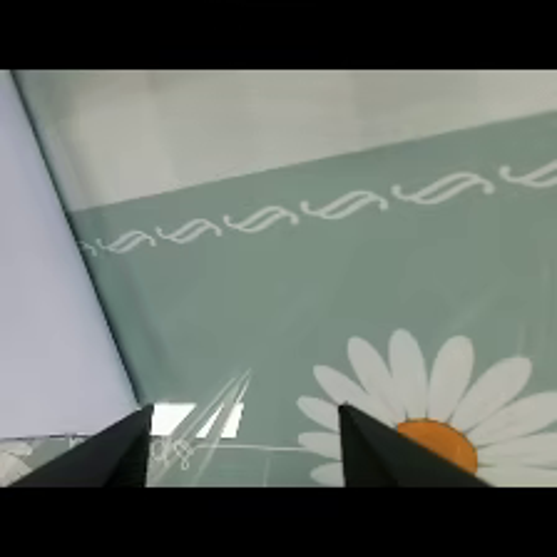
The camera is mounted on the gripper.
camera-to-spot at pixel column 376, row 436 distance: 0.165 m
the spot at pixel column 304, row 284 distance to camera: 0.236 m
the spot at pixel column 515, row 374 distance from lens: 0.213 m
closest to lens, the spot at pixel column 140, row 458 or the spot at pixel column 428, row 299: the spot at pixel column 140, row 458
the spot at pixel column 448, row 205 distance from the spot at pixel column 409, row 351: 0.061 m
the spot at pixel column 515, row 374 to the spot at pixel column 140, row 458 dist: 0.140 m
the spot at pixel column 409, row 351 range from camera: 0.228 m
